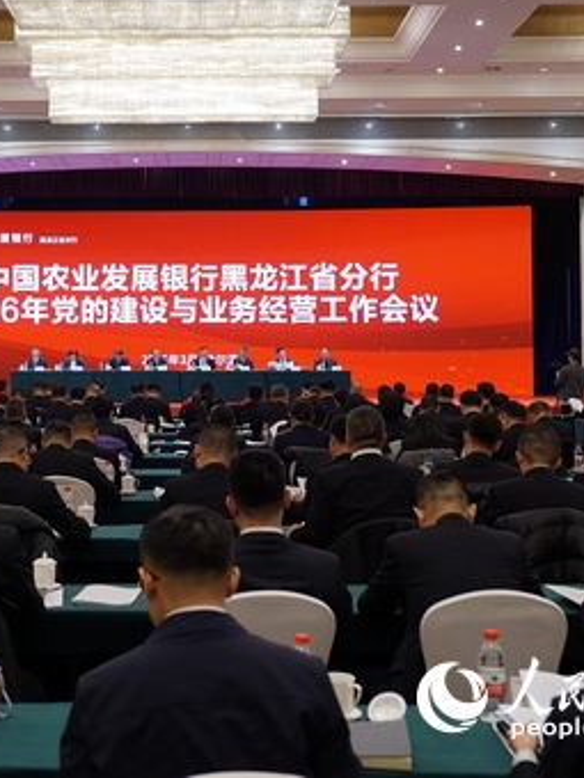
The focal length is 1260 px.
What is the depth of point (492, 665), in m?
2.962
